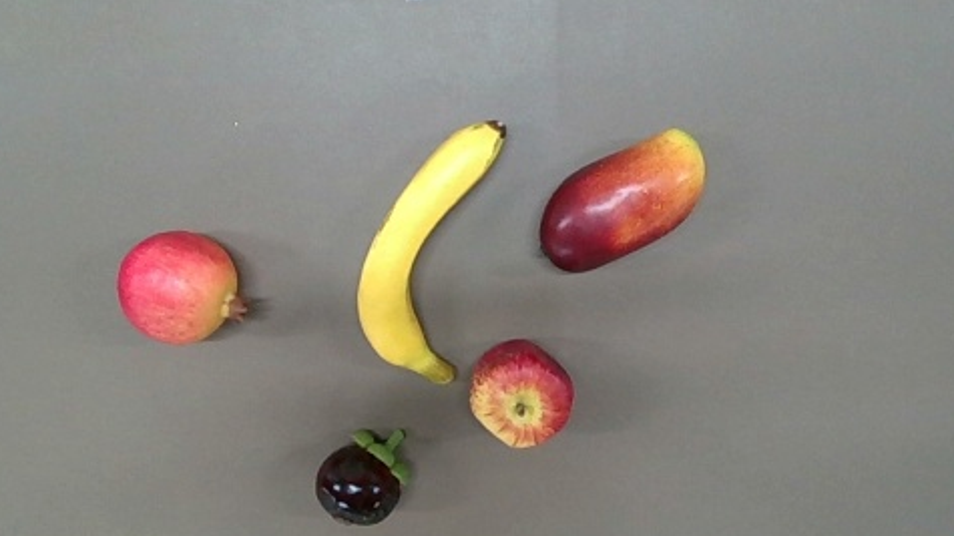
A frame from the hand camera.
Tapping the red-and-yellow mango-like fruit @ 625,199 on its right edge sends it which way, toward the centre or away from the centre of the image? toward the centre
So that the arms' paths don't cross, which object should the left-hand arm in the image handle, the smooth pinkish-red round fruit @ 181,286 or the banana? the smooth pinkish-red round fruit
Horizontally in the camera view, the space between the smooth pinkish-red round fruit @ 181,286 and the apple lies on which side of the apple, right or left? left
If someone who confuses left with right were asked to point at the object on the right here, which would they point at, the dark purple mangosteen or the apple? the dark purple mangosteen
